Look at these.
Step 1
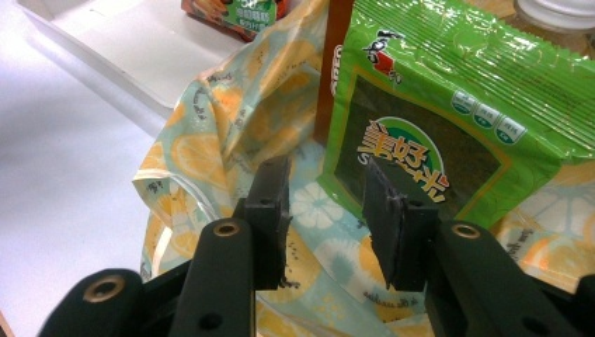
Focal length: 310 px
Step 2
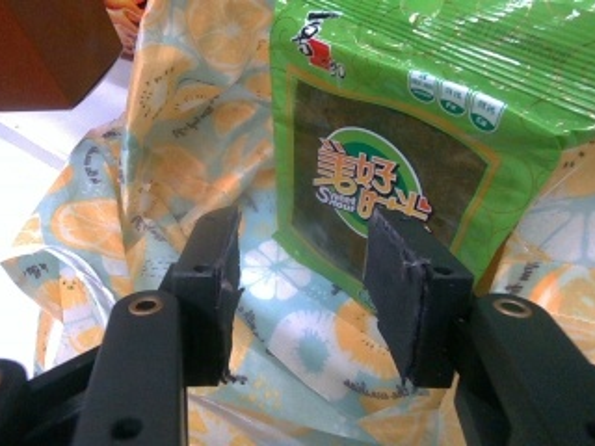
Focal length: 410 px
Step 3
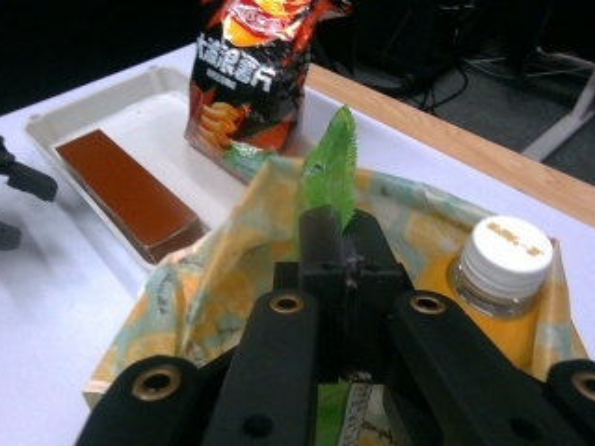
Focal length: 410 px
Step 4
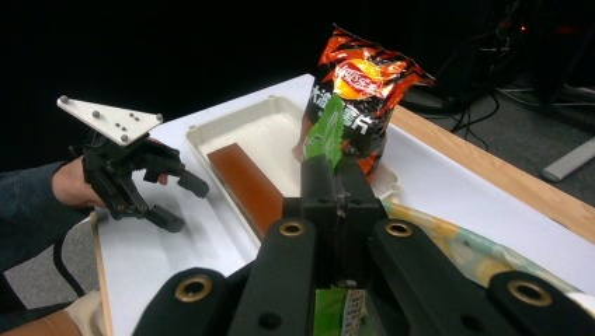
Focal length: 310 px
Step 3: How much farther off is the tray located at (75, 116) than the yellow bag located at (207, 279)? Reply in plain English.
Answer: The depth gap between the yellow bag located at (207, 279) and the farther tray located at (75, 116) is 26.4 cm.
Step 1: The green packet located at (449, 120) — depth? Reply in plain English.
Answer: The green packet located at (449, 120) lies at roughly 13.2 cm from the camera.
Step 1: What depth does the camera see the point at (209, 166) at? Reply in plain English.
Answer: Measured from the camera, the point at (209, 166) is 17.7 cm away.
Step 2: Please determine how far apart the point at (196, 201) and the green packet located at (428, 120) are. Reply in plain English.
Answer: The actual distance between the point at (196, 201) and the green packet located at (428, 120) is close to 16.3 cm.
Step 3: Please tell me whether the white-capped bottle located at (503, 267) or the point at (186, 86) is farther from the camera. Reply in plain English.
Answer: Comparing how far the white-capped bottle located at (503, 267) and the point at (186, 86) are from the camera, the farther is the point at (186, 86).
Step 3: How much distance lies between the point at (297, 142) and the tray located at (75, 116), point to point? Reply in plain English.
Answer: The distance from the point at (297, 142) to the tray located at (75, 116) is 29.9 cm.
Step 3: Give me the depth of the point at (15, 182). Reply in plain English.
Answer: Relative to the camera, the point at (15, 182) sits at a depth of 34.5 cm.
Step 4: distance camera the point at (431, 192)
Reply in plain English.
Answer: The distance from the camera to the point at (431, 192) is 43.1 cm.
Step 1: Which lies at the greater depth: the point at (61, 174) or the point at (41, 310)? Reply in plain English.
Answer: As for the point at (61, 174) and the point at (41, 310), the farther away is the point at (61, 174).
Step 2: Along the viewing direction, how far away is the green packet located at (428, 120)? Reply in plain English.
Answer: Relative to the camera, the green packet located at (428, 120) sits at a depth of 12.5 cm.
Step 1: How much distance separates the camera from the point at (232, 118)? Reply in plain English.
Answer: In camera coordinates, the point at (232, 118) has a depth of 19.6 cm.
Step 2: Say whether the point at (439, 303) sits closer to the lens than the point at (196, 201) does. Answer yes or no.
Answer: Yes.
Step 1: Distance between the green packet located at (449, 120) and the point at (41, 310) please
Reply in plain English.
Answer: From the green packet located at (449, 120) to the point at (41, 310) it is 27.1 cm.
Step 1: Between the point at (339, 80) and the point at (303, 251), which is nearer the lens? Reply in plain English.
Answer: Depth-wise, of the point at (303, 251) and the point at (339, 80), the nearer is the point at (303, 251).
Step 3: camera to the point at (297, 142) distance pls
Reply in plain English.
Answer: The camera sees the point at (297, 142) at a depth of 40.9 cm.
